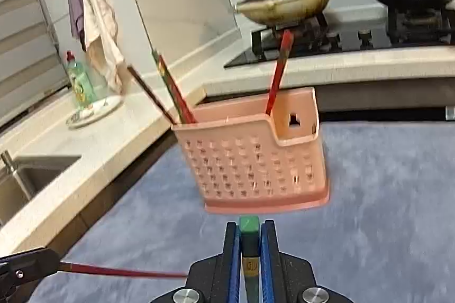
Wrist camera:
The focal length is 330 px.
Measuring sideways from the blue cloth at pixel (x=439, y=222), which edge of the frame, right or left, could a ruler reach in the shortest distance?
Right
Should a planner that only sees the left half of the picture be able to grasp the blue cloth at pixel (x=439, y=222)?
No
